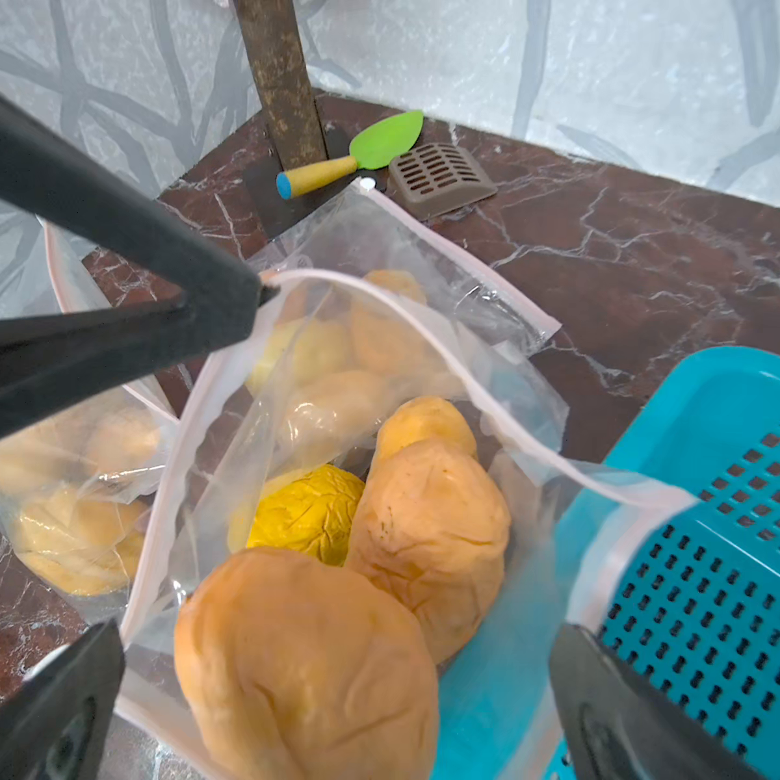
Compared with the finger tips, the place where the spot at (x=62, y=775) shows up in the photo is lower.
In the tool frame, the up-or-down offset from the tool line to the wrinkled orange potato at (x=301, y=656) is 0.024m down.
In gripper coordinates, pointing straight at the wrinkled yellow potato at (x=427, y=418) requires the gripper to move down.
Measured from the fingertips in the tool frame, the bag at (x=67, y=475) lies 0.156m left, 0.066m down and 0.144m forward.
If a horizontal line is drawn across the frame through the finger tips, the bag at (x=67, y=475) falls above it.
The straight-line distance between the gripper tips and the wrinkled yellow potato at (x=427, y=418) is 0.146m.
